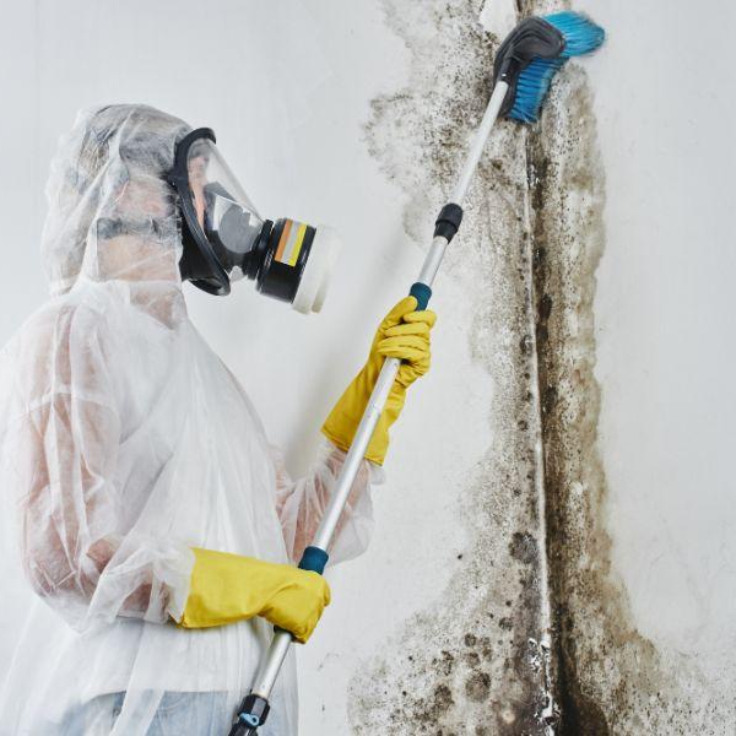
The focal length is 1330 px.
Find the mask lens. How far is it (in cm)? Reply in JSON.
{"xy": [221, 205], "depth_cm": 179.5}
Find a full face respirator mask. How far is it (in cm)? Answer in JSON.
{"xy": [243, 233], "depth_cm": 181.7}
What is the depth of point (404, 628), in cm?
206.8
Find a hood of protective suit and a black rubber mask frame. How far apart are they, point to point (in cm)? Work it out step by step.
Hood of protective suit: at (113, 200), depth ~ 170.4 cm
Black rubber mask frame: at (193, 232), depth ~ 176.1 cm
Offset across the image ~ 10.2 cm
Depth offset = 176.1 - 170.4 = 5.7 cm
Straight-line distance = sqrt(offset across the image**2 + depth offset**2) = sqrt(10.2**2 + 5.7**2) = 11.7 cm
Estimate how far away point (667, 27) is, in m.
1.932
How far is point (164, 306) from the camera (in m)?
1.751
